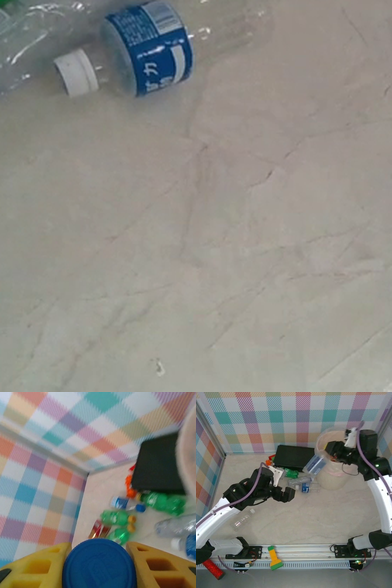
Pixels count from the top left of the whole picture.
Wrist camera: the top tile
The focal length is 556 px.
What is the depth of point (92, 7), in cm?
39.7
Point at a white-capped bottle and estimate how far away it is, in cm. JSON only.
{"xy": [154, 47], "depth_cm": 38.0}
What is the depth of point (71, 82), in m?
0.377
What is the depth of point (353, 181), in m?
0.451
